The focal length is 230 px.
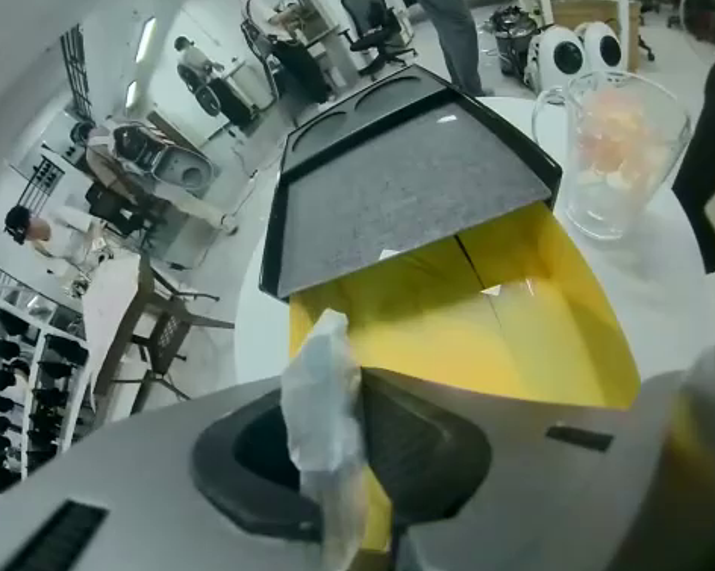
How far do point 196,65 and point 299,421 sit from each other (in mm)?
3678

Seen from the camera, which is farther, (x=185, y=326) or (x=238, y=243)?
(x=238, y=243)

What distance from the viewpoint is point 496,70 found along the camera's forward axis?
3.729 ft

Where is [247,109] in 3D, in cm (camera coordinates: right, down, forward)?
(-159.5, -259.0, 252.5)

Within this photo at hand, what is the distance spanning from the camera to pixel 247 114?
8.407 ft

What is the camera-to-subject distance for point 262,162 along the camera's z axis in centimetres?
235.6

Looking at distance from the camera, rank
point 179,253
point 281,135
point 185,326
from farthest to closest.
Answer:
point 281,135 > point 179,253 > point 185,326

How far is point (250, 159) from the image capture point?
2252mm

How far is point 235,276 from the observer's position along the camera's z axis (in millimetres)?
1578

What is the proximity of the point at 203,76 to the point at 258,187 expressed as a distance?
6.100ft

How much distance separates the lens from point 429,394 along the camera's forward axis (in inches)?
3.46

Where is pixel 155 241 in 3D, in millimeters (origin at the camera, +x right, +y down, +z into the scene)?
(-2945, -555, 2545)

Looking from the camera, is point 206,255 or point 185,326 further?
point 206,255

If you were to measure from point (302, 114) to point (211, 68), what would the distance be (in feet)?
4.649

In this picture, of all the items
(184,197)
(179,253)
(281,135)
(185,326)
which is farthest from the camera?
(281,135)

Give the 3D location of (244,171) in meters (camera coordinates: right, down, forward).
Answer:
(-1.302, -1.305, 2.231)

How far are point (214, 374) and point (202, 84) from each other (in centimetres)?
339.8

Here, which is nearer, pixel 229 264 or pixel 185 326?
pixel 185 326

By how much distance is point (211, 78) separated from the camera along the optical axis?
6.081 ft

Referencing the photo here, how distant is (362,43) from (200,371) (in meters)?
3.264

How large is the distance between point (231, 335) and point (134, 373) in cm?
113.9

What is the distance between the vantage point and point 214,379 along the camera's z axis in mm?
1307

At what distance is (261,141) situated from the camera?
228.0 cm
